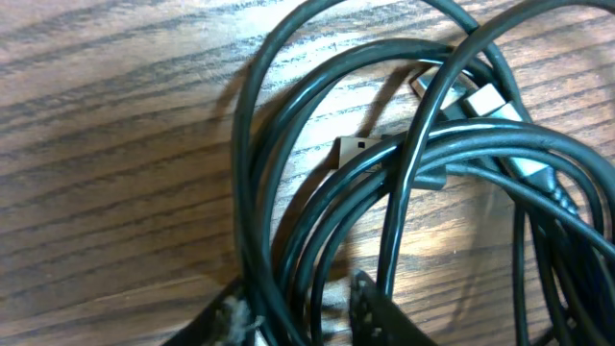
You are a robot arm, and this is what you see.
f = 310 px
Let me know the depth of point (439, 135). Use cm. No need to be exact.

9

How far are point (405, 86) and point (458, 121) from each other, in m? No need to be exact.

0.02

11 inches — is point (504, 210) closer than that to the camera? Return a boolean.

True

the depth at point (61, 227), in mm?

82

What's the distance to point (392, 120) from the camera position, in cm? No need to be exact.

10

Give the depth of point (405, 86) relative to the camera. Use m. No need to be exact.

0.10

